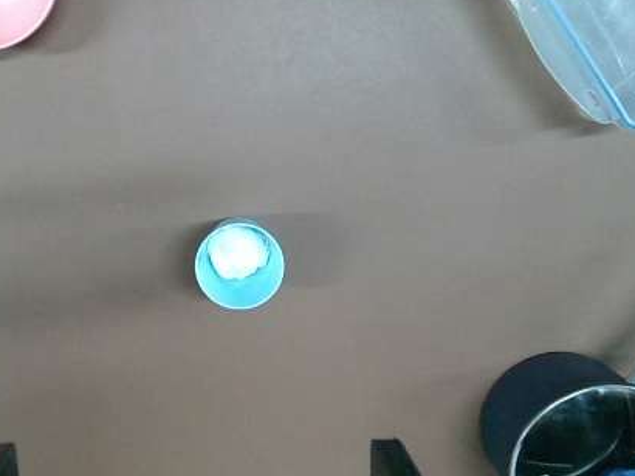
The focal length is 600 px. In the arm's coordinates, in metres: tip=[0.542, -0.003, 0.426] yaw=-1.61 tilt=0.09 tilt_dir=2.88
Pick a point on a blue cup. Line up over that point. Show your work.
Blue cup: pixel (243, 293)
Where the gripper would land: (229, 201)
Error right in the picture ≈ 0.013 m
Error up in the picture ≈ -0.078 m
Picture right, in the arm's axes = (cos(yaw), sin(yaw)) = (cos(-1.61), sin(-1.61)) = (-0.039, -0.999)
Picture up, in the arm's axes = (-sin(yaw), cos(yaw)) = (0.999, -0.039)
Move = error right * picture right + error up * picture up = 0.013 * (-0.039, -0.999) + (-0.078) * (0.999, -0.039) = (-0.078, -0.010) m
New position = tip + move = (0.542, -0.003) + (-0.078, -0.010) = (0.464, -0.013) m
Distance to move = sqrt((-0.078)^2 + (-0.010)^2) = 0.079 m
Already lined up (within 0.02 m)? 0.079 >= 0.02, so no
